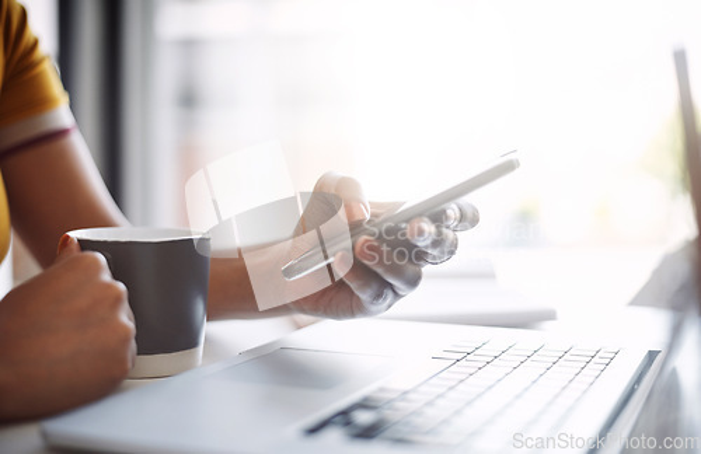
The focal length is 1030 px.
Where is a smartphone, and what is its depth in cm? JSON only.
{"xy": [405, 213], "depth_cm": 63.0}
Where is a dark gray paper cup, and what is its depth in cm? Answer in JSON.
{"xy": [159, 290], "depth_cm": 61.7}
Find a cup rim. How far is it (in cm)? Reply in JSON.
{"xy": [136, 234], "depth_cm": 67.6}
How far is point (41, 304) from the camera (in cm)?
55.3
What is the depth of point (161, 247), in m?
0.614
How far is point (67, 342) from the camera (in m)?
0.545
